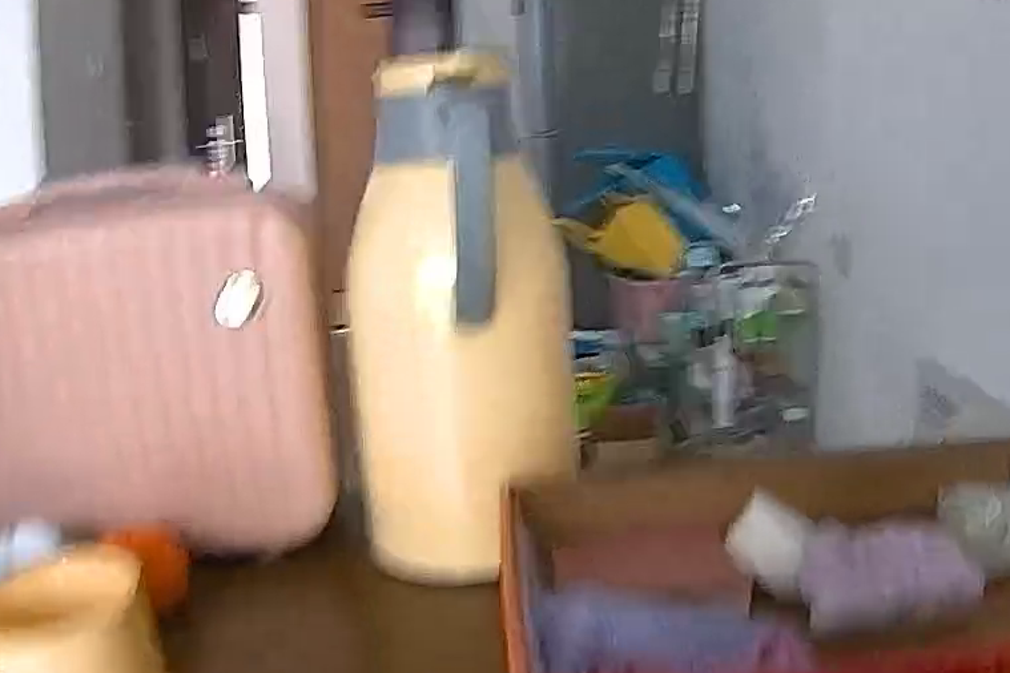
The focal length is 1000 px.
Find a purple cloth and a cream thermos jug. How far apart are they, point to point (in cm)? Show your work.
Purple cloth: pixel (882, 573), depth ≈ 50.8 cm
Cream thermos jug: pixel (454, 261), depth ≈ 51.6 cm
Difference across the image ≈ 28.0 cm
Depth difference = 51.6 − 50.8 = 0.8 cm
Distance = √(difference across the image² + depth difference²) = √(28.0² + 0.8²) = 28.0 cm
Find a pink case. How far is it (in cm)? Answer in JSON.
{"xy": [113, 351], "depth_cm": 56.7}
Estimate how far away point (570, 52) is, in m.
3.00
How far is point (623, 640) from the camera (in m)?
0.45
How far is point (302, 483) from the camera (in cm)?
62.3
